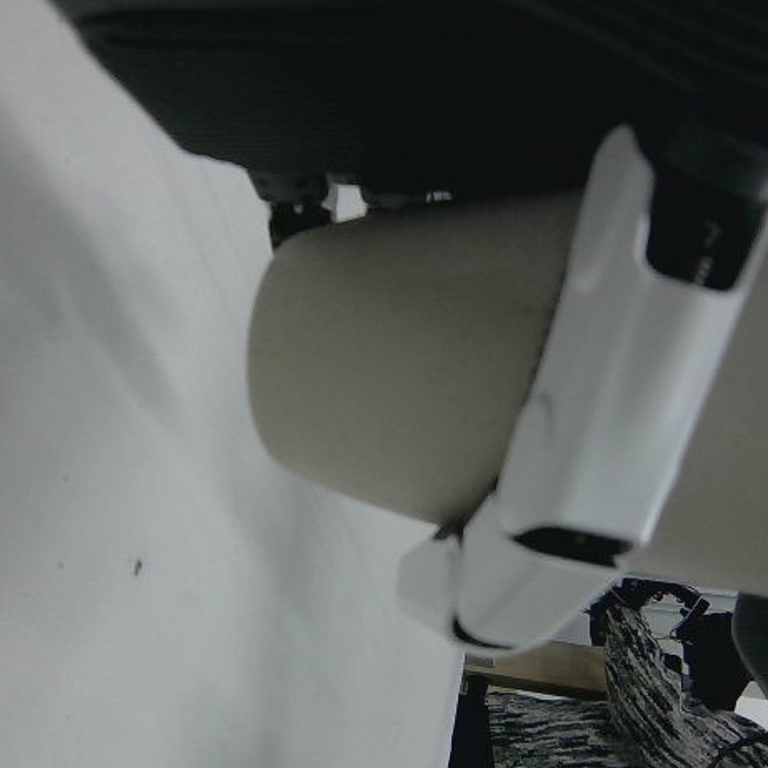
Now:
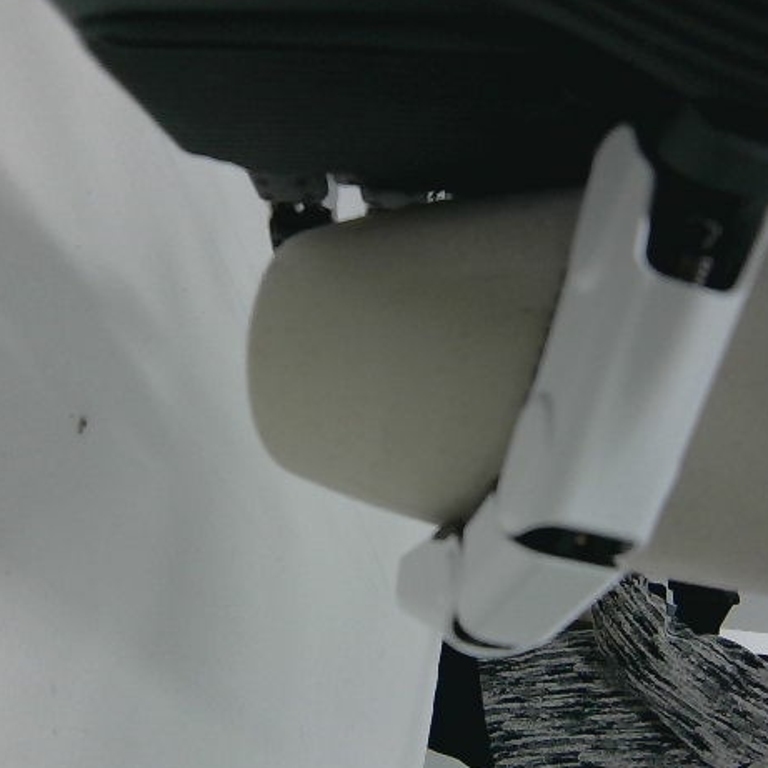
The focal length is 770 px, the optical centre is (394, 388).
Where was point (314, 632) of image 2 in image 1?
[336, 728]
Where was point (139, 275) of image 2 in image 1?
[193, 422]
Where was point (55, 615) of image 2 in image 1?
[108, 754]
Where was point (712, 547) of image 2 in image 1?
on the gripper
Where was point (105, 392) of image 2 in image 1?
[160, 536]
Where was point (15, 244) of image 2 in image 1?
[91, 418]
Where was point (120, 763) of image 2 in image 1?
out of view
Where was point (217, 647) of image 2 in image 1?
[248, 759]
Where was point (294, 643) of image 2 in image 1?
[317, 743]
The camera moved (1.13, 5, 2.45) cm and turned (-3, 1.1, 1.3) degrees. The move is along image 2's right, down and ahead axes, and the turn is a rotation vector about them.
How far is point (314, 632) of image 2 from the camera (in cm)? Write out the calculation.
Match in image 1: (336, 728)
Lens distortion: small
Corrected for the turn = (336, 728) rotated by (3, -1.1, -1.3) degrees = (330, 683)
Shift in y = 683 - 632 = 51 px
Pixels from centre = 683 - 388 = 295 px
Depth = (focal length * move down - pixels from centre * move ahead) / shift = (770 * 5 - 295 * 2.45) / 51 = (3850 - 722.75) / 51 = 3127.25 / 51 = 61.3 cm
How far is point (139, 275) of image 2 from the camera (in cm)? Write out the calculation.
Match in image 1: (193, 422)
Lens distortion: small
Corrected for the turn = (193, 422) rotated by (3, -1.1, -1.3) degrees = (178, 386)
Shift in y = 386 - 275 = 111 px
Pixels from centre = 386 - 388 = -2 px
Depth = (focal length * move down - pixels from centre * move ahead) / shift = (770 * 5 - (-2) * 2.45) / 111 = (3850 - (-4.9)) / 111 = 3854.9 / 111 = 34.7 cm
